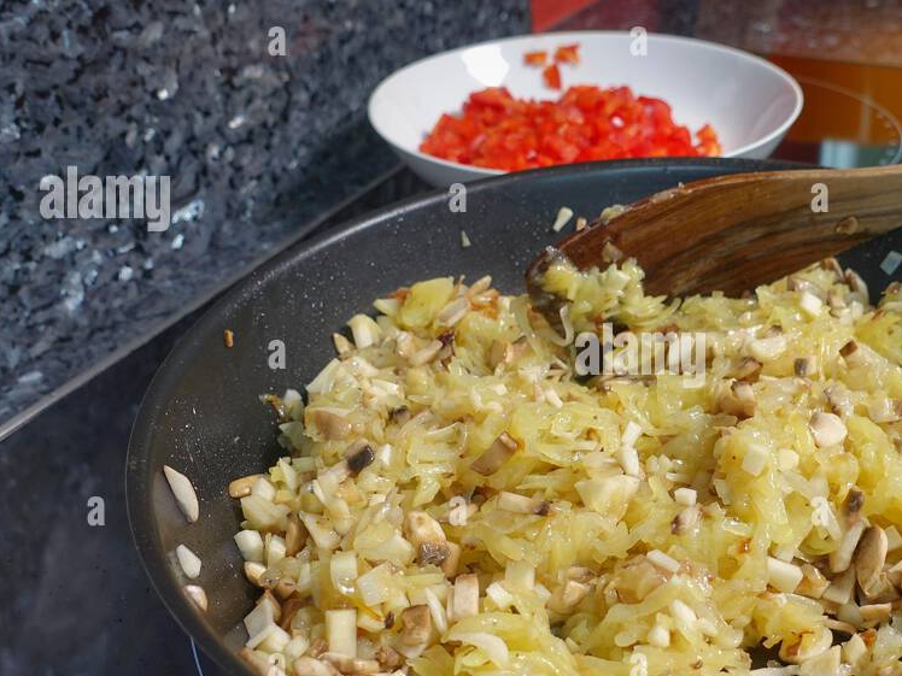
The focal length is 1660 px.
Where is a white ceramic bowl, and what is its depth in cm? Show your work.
Pixel: (607, 64)
Opposite edges: (368, 98), (797, 82)
Size in pixels = √((797 - 368)² + (98 - 82)²) = 429 px
Actual size ≈ 17.1 cm
Distance = focal length × actual size / size in pixels = 1660 × 17.1 / 429 = 66.2 cm
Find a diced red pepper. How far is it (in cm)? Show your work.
Pixel: (563, 128)
Opposite edges: (426, 137), (712, 128)
Size in pixels = √((712 - 426)² + (137 - 128)²) = 286 px
Actual size ≈ 10.6 cm
Distance = focal length × actual size / size in pixels = 1660 × 10.6 / 286 = 61.5 cm
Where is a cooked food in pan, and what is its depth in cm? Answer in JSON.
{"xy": [701, 535], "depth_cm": 43.8}
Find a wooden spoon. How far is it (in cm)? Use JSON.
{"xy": [795, 217], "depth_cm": 49.9}
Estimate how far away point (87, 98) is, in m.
0.512
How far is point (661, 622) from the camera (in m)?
0.415
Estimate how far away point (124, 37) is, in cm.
52.0
